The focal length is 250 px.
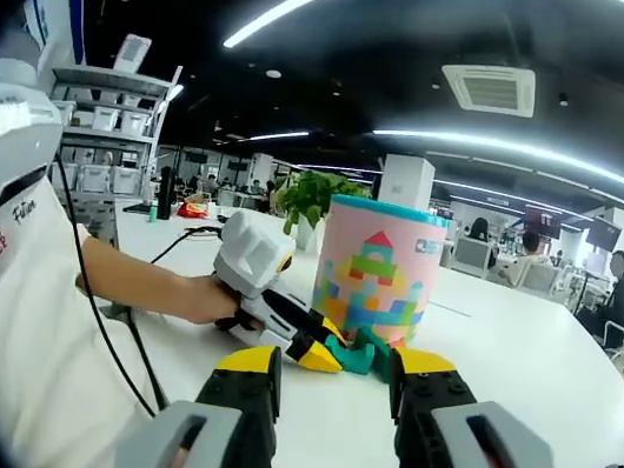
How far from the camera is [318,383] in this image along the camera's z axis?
23.2cm

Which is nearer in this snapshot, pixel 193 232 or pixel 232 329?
pixel 232 329

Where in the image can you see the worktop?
[518, 362]

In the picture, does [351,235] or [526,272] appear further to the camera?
[526,272]

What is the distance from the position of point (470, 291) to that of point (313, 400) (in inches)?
29.50

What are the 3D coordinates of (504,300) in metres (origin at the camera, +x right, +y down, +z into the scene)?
(0.670, 0.233, 0.646)

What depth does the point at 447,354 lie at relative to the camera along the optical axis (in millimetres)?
313

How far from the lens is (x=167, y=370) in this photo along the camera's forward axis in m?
0.192

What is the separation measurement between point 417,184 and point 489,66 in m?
3.449

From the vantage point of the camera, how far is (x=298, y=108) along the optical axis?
4.156 meters

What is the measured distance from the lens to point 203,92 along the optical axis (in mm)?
3791

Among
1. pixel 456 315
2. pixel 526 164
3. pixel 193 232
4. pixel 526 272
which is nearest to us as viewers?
pixel 456 315

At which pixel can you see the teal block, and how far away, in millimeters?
(356, 354), 267 millimeters

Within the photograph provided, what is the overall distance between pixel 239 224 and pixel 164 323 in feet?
0.611

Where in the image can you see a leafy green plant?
(309, 198)

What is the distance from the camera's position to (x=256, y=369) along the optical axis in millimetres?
84

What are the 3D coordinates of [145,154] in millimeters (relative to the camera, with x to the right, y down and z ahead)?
(-1734, -821, 2033)

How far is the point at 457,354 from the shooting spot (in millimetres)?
312

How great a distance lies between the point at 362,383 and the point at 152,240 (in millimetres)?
661

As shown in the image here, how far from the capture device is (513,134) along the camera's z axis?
2.492 meters
